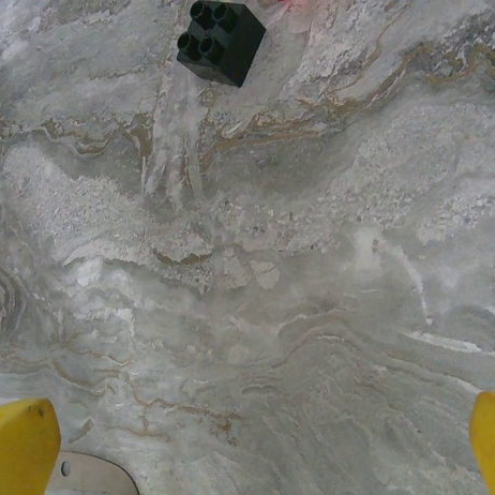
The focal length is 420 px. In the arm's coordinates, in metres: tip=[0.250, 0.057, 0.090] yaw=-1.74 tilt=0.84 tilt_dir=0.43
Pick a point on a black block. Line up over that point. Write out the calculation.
Black block: at (221, 39)
Going straight down, the gripper lands at: (373, 388)
Gap right in the image ~ -0.051 m
Gap up in the image ~ 0.159 m
Image right, in the arm's axes = (cos(yaw), sin(yaw)) = (cos(-1.74), sin(-1.74)) = (-0.168, -0.986)
Image up, in the arm's axes = (-sin(yaw), cos(yaw)) = (0.986, -0.168)
Move = gap right * image right + gap up * image up = -0.051 * (-0.168, -0.986) + 0.159 * (0.986, -0.168) = (0.165, 0.024) m
Goal = tip + move = (0.250, 0.057) + (0.165, 0.024) = (0.415, 0.081) m
Length of the move = sqrt(0.165**2 + 0.024**2) = 0.167 m
Lined up already (within 0.02 m)? 0.167 >= 0.02, so no
